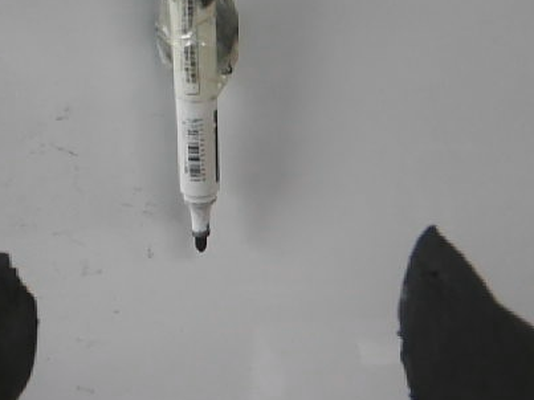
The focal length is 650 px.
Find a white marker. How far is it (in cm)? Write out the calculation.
Pixel: (198, 119)
Edges: (162, 58), (236, 58)
Span in pixels = 236 - 162 = 74 px
True span ≈ 2.6 cm
Distance from the camera = focal length · true span / span in pixels = 650 · 2.6 / 74 = 22.8 cm
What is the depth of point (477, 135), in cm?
25.7
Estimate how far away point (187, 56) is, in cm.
21.0
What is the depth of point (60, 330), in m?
0.27
